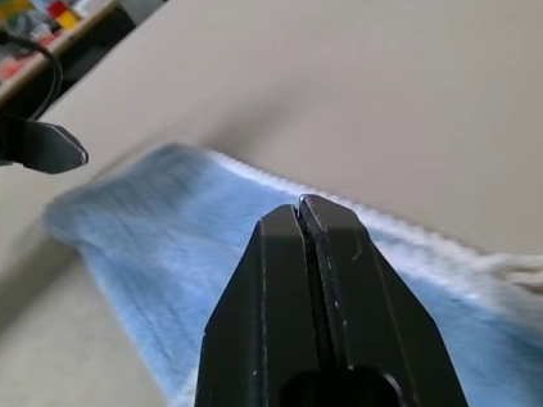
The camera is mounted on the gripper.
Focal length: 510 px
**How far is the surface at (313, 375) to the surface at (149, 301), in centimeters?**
That's roughly 20.9 cm.

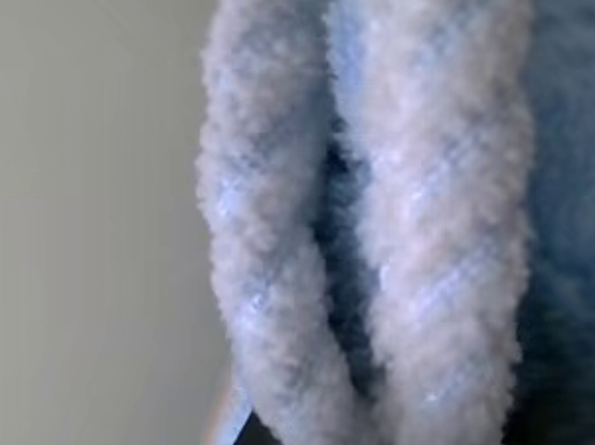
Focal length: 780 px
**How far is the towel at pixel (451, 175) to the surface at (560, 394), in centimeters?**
That's roughly 2.8 cm.

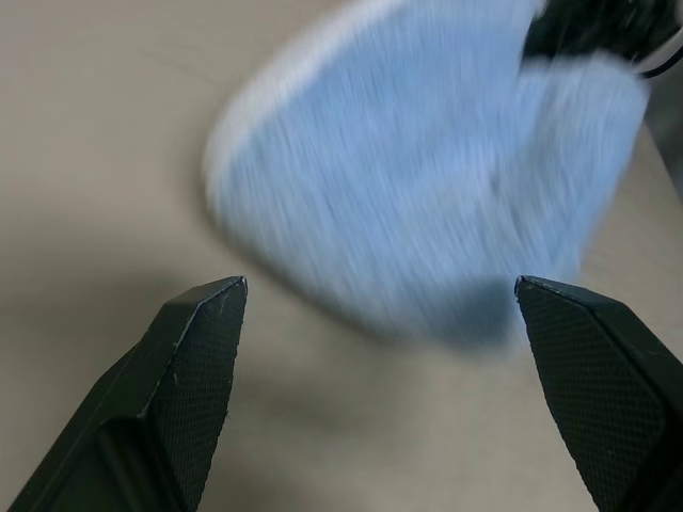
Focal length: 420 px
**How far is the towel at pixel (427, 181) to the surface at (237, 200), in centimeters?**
That's roughly 5.6 cm.

